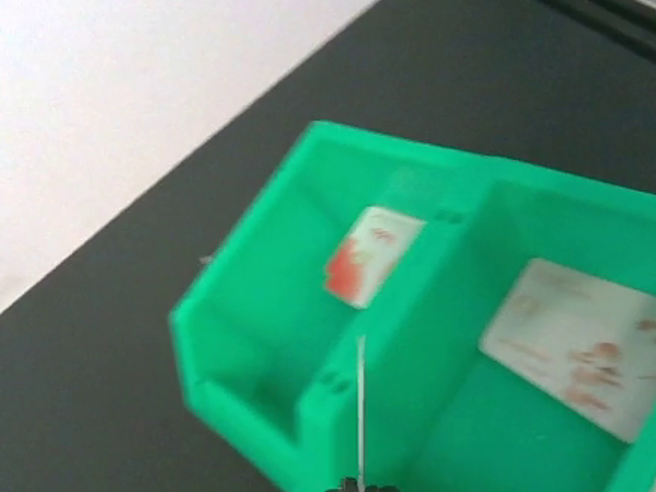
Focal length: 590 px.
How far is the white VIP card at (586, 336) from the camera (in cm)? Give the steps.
Physical span ≈ 6.0 cm
Edge pixels: (555, 394), (616, 284)
Span in pixels = √((616 - 555)² + (394 - 284)²) = 126 px
Depth = focal length · physical span / span in pixels = 590 · 6.0 / 126 = 28.1 cm
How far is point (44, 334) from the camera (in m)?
0.529
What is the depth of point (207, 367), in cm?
33.7
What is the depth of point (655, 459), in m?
0.180
